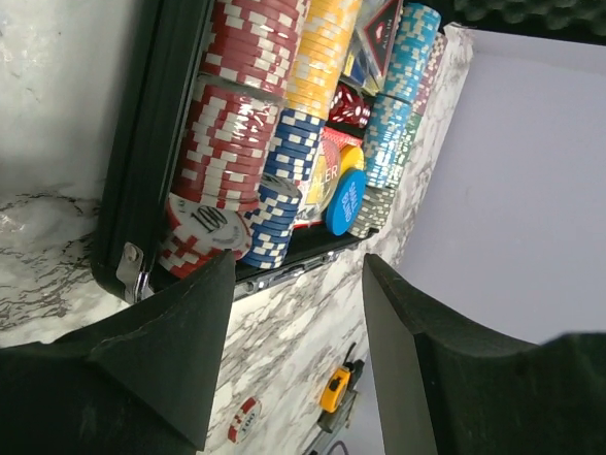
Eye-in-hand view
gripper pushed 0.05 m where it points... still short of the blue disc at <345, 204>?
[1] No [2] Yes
[2] Yes
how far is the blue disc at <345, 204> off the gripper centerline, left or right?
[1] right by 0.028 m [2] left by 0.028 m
[1] right by 0.028 m
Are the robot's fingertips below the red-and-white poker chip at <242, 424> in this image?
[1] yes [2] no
[2] no
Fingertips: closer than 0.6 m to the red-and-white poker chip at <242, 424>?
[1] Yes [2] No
[1] Yes
